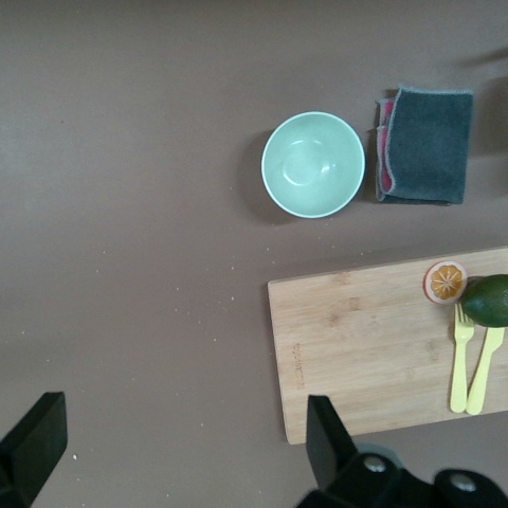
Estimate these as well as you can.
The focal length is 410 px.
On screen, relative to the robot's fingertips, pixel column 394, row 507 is lower.
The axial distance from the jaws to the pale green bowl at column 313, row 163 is 14.2 inches.
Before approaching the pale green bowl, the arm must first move 5.3 inches right and 5.3 inches up.
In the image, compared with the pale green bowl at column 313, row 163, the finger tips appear lower.
